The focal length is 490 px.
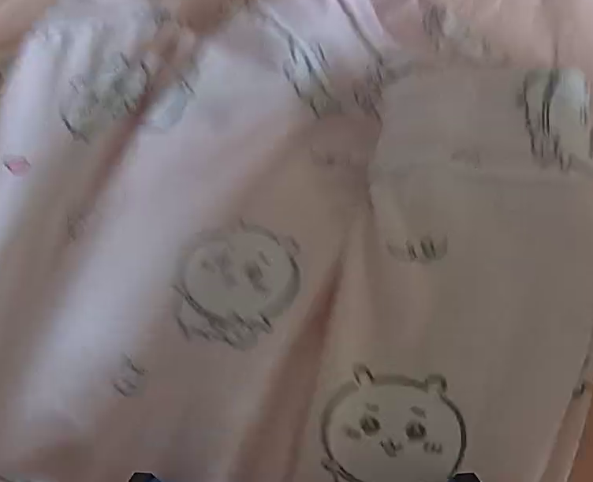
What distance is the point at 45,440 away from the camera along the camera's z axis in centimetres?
11.4

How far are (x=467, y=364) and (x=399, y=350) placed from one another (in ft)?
0.055

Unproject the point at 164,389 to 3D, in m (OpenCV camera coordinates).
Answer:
(-0.036, 0.039, 0.122)

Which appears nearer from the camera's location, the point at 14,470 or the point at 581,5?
the point at 14,470

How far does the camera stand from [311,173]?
15.3 centimetres

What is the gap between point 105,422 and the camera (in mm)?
118

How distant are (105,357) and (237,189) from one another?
6.5 cm

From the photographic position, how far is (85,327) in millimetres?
129

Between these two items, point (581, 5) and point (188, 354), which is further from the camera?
point (581, 5)

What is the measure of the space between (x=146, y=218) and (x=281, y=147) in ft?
0.162

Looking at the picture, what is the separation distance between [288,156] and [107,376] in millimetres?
88

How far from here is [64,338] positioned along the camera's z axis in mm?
127

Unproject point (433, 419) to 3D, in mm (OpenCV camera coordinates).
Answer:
(32, 40, 104)

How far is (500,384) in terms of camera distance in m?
0.104

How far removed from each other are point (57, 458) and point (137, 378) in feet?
0.107

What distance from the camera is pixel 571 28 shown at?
8.13 inches

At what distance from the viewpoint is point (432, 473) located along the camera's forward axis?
0.324 ft

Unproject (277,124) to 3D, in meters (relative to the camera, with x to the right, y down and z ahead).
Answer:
(-0.007, -0.041, 0.166)

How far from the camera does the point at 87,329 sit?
12.9 centimetres

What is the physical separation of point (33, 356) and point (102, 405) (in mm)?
27

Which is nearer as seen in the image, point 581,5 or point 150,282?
point 150,282
